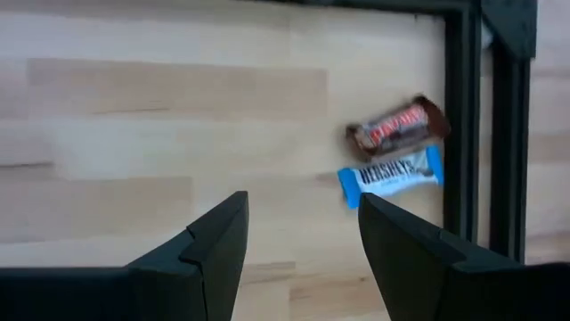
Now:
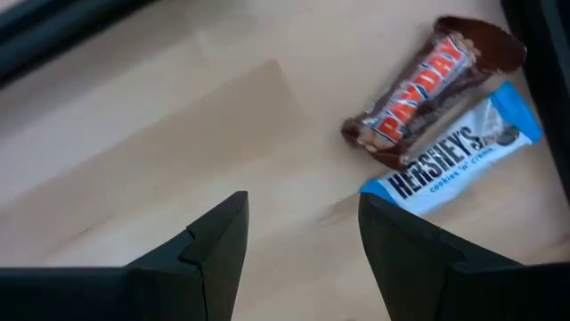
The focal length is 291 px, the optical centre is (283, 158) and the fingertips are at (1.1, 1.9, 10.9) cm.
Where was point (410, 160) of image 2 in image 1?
[375, 163]
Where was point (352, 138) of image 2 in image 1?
[349, 133]
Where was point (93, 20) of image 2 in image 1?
out of view
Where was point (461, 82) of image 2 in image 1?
[417, 130]
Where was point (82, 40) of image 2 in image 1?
out of view
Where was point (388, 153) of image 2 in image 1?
[367, 153]
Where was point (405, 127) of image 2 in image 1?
[383, 140]
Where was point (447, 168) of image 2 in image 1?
[394, 175]
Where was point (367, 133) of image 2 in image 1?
[361, 133]
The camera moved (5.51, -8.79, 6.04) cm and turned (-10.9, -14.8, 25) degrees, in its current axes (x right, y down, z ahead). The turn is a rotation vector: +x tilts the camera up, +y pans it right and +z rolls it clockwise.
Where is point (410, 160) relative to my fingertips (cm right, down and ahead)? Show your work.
Match in image 1: (375, 163)
Lens distortion: small
Without the rotation = (375, 163) rotated by (10.9, 14.8, -25) degrees = (448, 42)
Shift in y = 42 - 160 = -118 px
Pixels from centre = 42 - 158 = -116 px
Depth = (focal length · move down - pixels from centre · move ahead) / shift = (291 · (-8.79) - (-116) · 6.04) / (-118) = (-2557.89 - (-700.64)) / (-118) = -1857.25 / (-118) = 15.7 cm
Right of the camera = (x - centre x) · depth / focal length = (410 - 283) · 15.7 / 291 = 6.9 cm
Down from the camera = (y - centre y) · depth / focal length = (160 - 158) · 15.7 / 291 = 0.1 cm
Offset = (right, down, depth) - fingertips = (6.9, 0.1, 15.7) - (1.1, 1.9, 10.9) = (5.8, -1.8, 4.8) cm
Between the fingers? no
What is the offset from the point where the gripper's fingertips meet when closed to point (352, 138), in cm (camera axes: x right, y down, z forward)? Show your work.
Match in image 1: (349, 133)
Lens distortion: small
Without the rotation = (349, 133) rotated by (10.9, 14.8, -25) degrees = (405, 24)
Shift in y = 24 - 138 = -114 px
Pixels from centre = 24 - 158 = -134 px
Depth = (focal length · move down - pixels from centre · move ahead) / shift = (291 · (-8.79) - (-134) · 6.04) / (-114) = (-2557.89 - (-809.36)) / (-114) = -1748.53 / (-114) = 15.3 cm
Right of the camera = (x - centre x) · depth / focal length = (352 - 283) · 15.3 / 291 = 3.6 cm
Down from the camera = (y - centre y) · depth / focal length = (138 - 158) · 15.3 / 291 = -1.1 cm
Offset = (right, down, depth) - fingertips = (3.6, -1.1, 15.3) - (1.1, 1.9, 10.9) = (2.5, -3.0, 4.4) cm
Between the fingers? no
